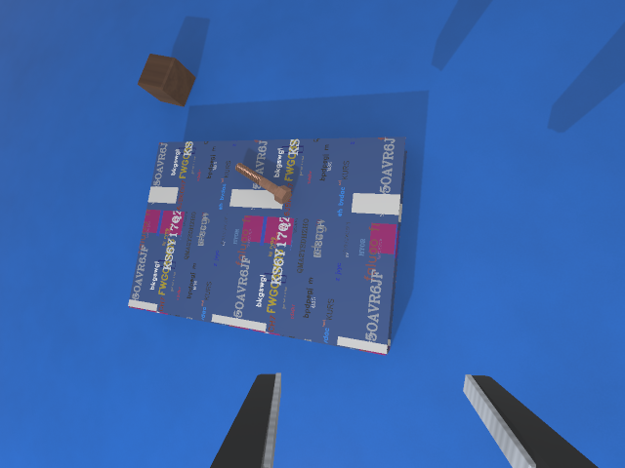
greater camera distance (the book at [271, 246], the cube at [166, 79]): The cube.
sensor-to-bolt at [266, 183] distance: 20.1 centimeters.
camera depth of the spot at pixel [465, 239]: 18.8 centimeters.
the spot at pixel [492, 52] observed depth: 20.1 centimeters.
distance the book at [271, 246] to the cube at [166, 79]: 15.5 centimeters.
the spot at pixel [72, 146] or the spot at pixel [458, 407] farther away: The spot at pixel [72, 146].
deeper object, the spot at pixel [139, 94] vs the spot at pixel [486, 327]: The spot at pixel [139, 94].
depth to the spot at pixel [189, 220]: 22.4 centimeters.
